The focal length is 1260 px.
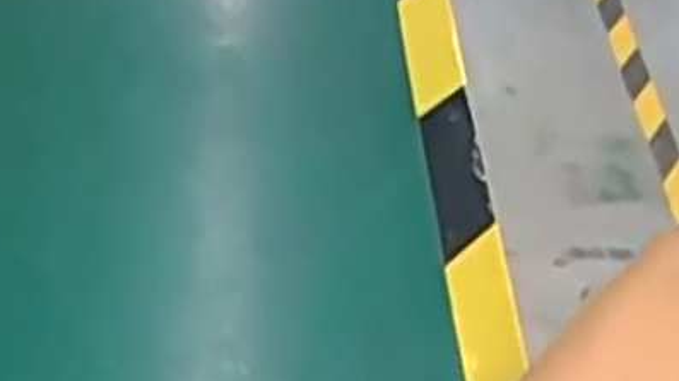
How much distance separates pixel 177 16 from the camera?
67.0 centimetres

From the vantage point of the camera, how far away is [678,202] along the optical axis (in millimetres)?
1575

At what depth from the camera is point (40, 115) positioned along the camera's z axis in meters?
0.67

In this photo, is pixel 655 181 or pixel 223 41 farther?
pixel 655 181

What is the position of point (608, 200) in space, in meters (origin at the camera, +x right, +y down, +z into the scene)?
(0.331, 0.013, 1.588)

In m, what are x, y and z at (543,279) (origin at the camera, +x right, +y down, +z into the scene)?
(0.234, 0.103, 1.477)

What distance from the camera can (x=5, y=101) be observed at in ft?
2.19

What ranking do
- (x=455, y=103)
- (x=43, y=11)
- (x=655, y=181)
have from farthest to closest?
(x=655, y=181), (x=43, y=11), (x=455, y=103)

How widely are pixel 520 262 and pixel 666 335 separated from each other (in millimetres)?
1234

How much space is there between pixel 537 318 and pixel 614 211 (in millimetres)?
233

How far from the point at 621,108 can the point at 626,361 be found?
1.53 metres

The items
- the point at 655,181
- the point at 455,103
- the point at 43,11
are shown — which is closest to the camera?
the point at 455,103

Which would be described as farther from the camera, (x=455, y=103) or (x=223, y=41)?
(x=223, y=41)

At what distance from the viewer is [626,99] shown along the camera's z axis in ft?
5.87

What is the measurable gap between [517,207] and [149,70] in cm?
94.8

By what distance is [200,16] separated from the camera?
668 mm

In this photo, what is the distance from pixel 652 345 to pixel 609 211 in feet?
4.30

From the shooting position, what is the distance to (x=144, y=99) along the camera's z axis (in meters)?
0.68

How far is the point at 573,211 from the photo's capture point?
5.187 ft

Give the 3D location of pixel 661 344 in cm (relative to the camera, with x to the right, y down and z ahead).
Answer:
(6.9, 3.3, 27.6)

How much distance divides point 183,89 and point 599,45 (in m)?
1.29

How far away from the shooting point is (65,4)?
66.4cm
